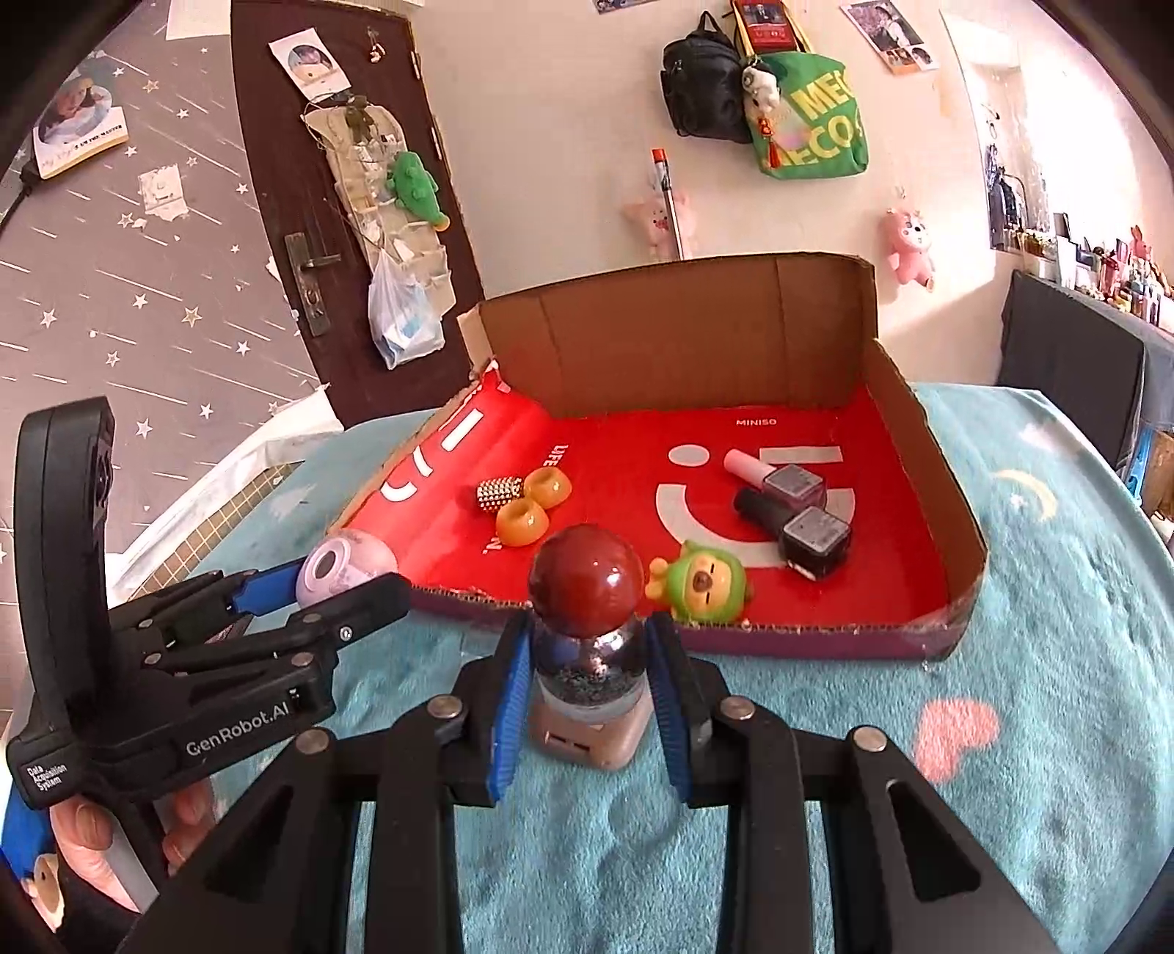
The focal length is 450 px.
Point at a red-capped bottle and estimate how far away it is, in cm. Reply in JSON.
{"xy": [588, 623], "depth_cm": 9.8}
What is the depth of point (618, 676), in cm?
10.5
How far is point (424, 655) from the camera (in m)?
0.246
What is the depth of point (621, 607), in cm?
10.0
